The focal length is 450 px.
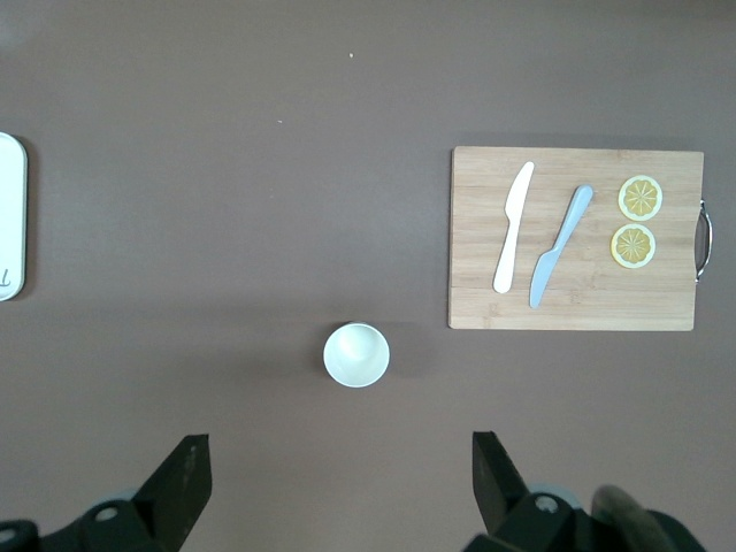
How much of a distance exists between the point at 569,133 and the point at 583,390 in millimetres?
350

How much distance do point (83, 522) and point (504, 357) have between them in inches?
22.32

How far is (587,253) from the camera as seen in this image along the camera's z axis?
58.7 cm

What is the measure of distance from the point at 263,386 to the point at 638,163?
58.5 cm

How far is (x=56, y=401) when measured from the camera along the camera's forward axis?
0.603 metres

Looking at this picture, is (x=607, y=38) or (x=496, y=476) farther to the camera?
(x=607, y=38)

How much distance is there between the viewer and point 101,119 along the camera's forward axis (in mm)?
583

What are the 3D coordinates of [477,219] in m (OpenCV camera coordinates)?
(0.140, -0.077, 0.583)

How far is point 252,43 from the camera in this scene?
0.581 m

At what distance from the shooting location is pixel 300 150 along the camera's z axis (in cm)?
58.9

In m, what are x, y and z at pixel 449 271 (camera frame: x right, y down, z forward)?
(0.105, -0.008, 0.600)

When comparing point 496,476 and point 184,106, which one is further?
point 184,106

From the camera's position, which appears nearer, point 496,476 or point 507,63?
point 496,476

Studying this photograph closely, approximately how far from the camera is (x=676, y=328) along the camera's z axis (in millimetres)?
601

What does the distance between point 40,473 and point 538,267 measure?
28.87 inches

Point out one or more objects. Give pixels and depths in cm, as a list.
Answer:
- white knife (513, 225): 58.2 cm
- cutting board (576, 236): 58.6 cm

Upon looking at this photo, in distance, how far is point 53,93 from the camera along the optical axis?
0.581 meters

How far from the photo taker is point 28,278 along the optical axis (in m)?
0.593
